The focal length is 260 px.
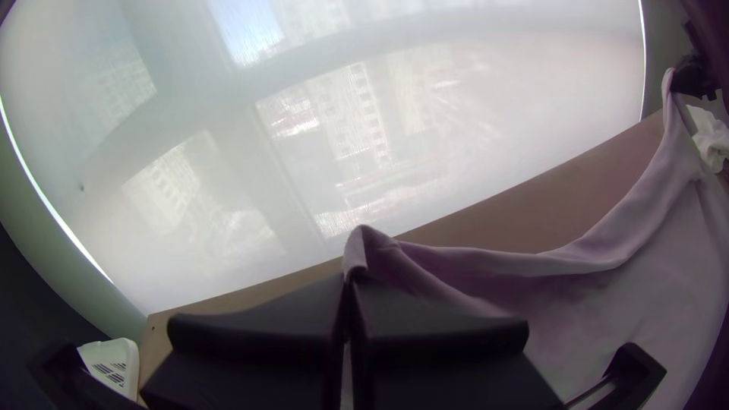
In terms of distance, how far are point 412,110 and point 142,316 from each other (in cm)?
93.6

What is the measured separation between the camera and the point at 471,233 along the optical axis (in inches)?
8.85

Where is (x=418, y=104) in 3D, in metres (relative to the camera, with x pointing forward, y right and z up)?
(0.418, 0.126, 0.185)

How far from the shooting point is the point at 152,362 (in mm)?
214

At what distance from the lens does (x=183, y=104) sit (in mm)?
328

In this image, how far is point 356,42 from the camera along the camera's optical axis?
0.339 m

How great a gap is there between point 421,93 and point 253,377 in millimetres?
460

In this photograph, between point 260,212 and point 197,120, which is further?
point 260,212

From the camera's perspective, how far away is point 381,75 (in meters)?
0.378

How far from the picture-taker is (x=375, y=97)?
0.401m

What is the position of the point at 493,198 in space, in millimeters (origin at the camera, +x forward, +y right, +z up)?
(245, 155, 12)

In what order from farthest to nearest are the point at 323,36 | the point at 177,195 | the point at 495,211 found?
the point at 177,195
the point at 323,36
the point at 495,211

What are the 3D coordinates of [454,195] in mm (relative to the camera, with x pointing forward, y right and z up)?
(553, 243, 33)

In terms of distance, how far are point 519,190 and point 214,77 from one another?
1.414 ft

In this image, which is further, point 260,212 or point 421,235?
point 260,212

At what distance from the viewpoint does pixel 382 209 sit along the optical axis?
545 mm

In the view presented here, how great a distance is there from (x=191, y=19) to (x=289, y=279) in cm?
38.4

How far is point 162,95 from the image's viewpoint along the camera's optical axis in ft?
1.012

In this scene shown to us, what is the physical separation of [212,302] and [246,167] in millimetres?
246

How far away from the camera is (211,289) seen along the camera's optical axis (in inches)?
22.82

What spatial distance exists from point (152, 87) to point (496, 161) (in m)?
0.684

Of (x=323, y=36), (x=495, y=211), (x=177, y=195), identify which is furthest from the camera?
(x=177, y=195)

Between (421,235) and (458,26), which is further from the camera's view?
(458,26)
